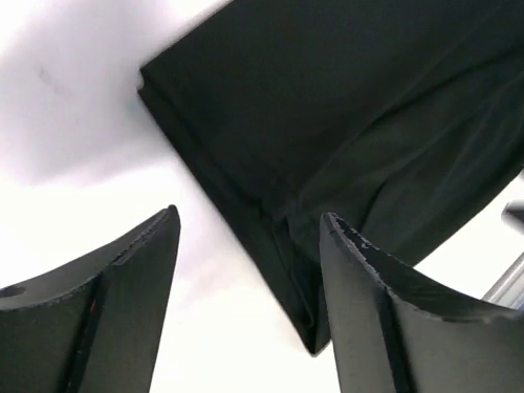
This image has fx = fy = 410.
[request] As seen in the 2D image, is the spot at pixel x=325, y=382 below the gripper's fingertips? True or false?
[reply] True.
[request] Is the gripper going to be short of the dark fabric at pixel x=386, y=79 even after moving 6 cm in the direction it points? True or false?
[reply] true
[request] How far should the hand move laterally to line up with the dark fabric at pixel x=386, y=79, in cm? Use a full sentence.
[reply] In the left-right direction, the dark fabric at pixel x=386, y=79 is displaced from the claw by 7.7 cm right.
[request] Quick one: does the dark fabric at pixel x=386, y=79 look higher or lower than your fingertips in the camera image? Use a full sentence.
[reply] The dark fabric at pixel x=386, y=79 is higher in the camera image.
